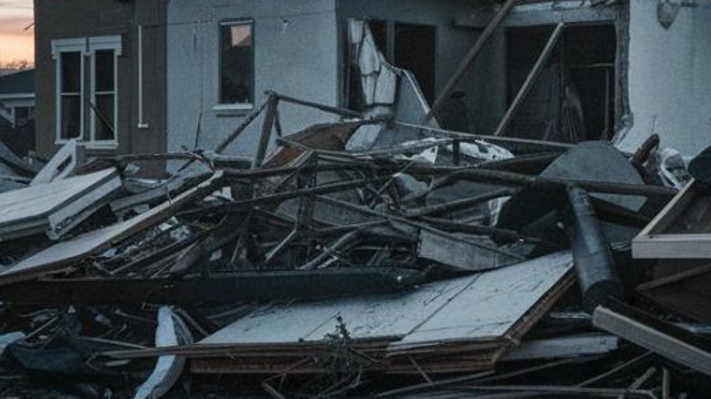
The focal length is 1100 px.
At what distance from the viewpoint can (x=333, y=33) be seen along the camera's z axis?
46.8 ft

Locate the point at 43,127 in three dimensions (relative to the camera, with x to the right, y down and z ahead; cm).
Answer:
(-526, -124, 1880)

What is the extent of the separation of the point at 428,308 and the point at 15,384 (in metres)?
2.65

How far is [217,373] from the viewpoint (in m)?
6.89

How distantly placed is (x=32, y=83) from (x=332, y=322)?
4500 cm

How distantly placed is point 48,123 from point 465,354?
14.1 meters

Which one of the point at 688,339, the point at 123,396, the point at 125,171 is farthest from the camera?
the point at 125,171

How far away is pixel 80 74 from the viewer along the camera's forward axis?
18138 millimetres

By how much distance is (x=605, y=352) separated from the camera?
6042 millimetres

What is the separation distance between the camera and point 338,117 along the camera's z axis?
46.4 ft

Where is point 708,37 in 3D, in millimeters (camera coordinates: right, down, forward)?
(5224, -2385, 15909)

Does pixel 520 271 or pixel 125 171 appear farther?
pixel 125 171

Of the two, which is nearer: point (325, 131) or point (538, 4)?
point (325, 131)

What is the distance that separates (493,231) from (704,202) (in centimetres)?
181

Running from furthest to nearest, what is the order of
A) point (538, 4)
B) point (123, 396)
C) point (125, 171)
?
point (538, 4), point (125, 171), point (123, 396)

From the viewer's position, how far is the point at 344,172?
9.70m

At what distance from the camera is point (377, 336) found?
21.1 ft

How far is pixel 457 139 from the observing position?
1032 centimetres

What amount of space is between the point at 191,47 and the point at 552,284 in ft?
34.7

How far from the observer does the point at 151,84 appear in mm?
16747

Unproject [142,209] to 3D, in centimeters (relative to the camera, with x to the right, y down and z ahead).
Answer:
(-188, 8, 988)

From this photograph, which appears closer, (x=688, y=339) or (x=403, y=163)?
(x=688, y=339)

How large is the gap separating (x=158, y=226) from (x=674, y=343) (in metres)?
4.78
